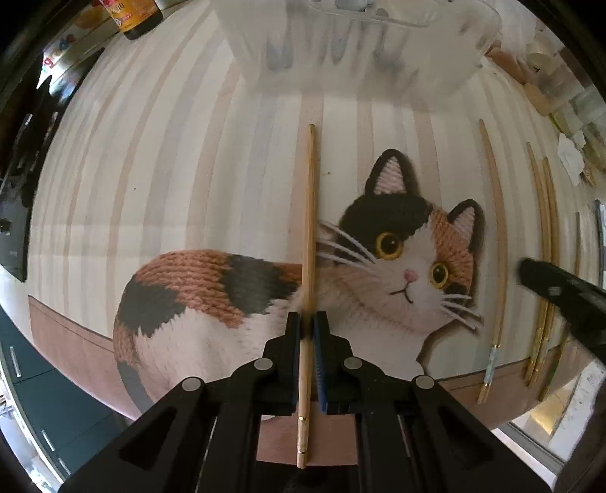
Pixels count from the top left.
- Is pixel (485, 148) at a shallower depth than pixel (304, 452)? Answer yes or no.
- no
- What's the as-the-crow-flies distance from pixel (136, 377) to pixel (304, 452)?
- 14.3 centimetres
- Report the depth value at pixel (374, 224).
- 14.3 centimetres
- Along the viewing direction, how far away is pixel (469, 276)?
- 14.4 centimetres
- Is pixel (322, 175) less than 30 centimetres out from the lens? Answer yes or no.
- yes
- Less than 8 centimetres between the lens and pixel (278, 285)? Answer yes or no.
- no
